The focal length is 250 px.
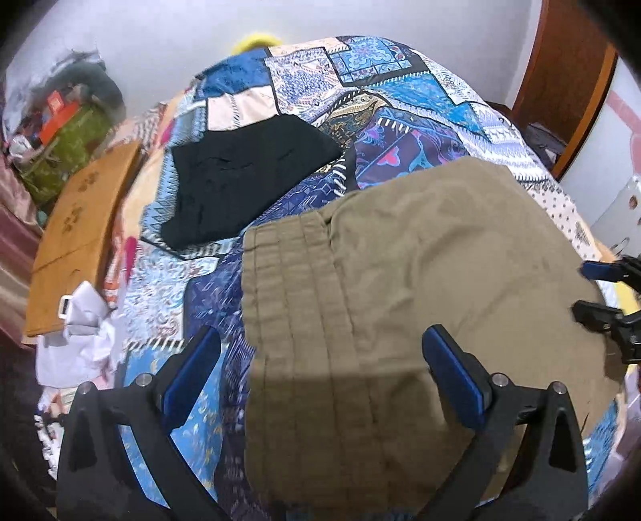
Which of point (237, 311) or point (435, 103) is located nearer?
point (237, 311)

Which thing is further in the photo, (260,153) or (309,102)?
(309,102)

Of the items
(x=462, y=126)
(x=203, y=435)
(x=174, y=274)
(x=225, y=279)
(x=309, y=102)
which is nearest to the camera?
(x=203, y=435)

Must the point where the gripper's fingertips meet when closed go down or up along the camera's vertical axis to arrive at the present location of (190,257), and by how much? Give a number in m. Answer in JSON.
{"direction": "up", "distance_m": 0.037}

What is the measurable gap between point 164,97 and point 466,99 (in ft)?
4.926

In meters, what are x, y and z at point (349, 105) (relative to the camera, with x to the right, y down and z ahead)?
(0.046, -0.258, 0.357)

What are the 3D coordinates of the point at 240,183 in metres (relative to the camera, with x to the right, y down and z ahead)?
(-0.117, -0.107, 0.328)

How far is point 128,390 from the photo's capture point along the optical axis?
0.170 ft

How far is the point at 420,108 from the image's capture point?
312 mm

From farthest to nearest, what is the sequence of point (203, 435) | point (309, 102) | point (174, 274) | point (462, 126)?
point (309, 102), point (462, 126), point (174, 274), point (203, 435)

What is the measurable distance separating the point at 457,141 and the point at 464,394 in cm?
34.1

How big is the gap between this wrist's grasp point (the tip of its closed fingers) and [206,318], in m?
0.134

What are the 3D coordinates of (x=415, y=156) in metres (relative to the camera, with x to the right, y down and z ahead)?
(0.109, -0.121, 0.257)

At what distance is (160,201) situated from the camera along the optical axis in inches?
12.05

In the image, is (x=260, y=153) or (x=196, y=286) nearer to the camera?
(x=196, y=286)

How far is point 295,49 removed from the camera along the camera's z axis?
1.632ft

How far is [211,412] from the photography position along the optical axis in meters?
0.158

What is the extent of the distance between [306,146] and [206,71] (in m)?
0.512

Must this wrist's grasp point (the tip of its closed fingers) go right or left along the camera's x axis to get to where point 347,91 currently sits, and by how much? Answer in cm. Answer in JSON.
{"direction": "right", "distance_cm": 4.8}

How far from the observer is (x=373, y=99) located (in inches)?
12.01

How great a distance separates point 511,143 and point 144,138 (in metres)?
0.995

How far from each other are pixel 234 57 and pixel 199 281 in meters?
0.657

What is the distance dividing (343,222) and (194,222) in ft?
0.738

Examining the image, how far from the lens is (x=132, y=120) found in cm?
60.9

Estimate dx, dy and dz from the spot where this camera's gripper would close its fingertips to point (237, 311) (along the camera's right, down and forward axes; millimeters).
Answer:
(-73, 11, 72)

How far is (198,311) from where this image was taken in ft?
0.695

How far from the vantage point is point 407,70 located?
0.459m
